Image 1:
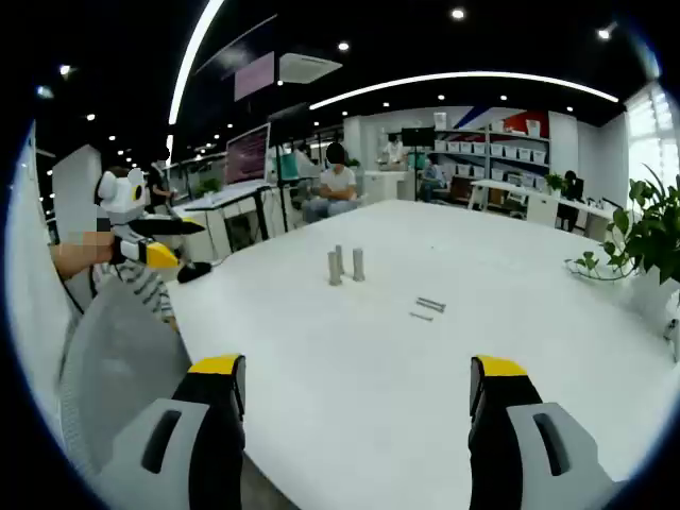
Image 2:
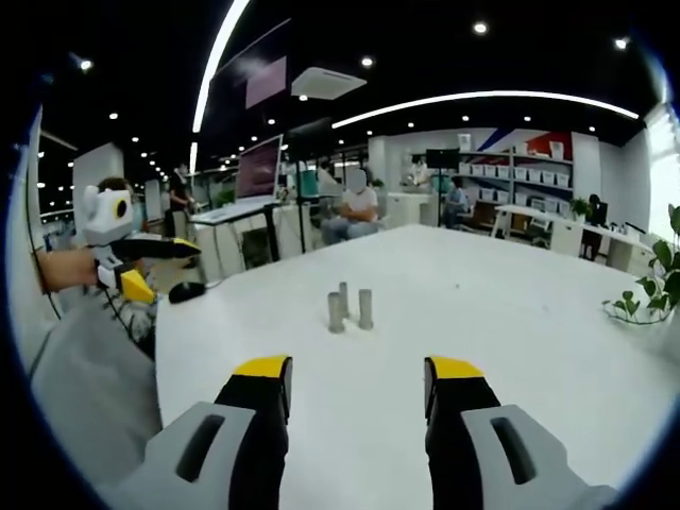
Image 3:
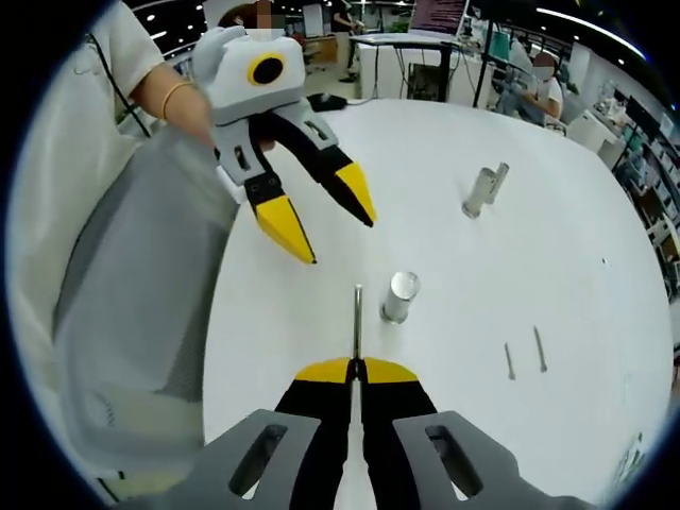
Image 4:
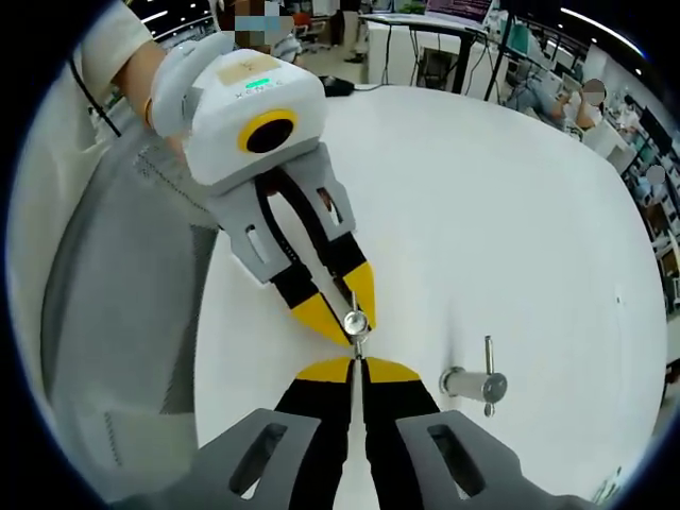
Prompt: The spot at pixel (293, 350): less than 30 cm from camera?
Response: Yes

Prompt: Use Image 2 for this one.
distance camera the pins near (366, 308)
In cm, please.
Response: About 33.9 cm.

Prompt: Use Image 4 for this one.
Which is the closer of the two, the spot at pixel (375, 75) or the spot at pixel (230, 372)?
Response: I'd say the spot at pixel (230, 372).

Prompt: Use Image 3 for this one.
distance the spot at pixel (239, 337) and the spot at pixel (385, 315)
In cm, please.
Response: Roughly 14.0 cm in a straight line.

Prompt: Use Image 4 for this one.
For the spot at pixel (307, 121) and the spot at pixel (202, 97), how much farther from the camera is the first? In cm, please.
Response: 3.3 cm.

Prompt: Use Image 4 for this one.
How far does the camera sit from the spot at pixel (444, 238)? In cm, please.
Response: Its depth is about 20.6 cm.

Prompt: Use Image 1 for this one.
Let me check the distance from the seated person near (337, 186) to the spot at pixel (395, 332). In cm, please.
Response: 217.9 cm

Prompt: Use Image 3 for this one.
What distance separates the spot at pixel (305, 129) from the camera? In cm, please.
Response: Maybe 15.1 cm.

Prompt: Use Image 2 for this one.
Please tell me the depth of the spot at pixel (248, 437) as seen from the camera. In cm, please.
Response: Maybe 4.5 cm.

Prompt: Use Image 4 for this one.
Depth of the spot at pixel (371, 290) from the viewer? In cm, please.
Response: Depth: 14.4 cm.

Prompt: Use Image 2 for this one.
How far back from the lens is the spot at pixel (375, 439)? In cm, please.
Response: 16.6 cm.

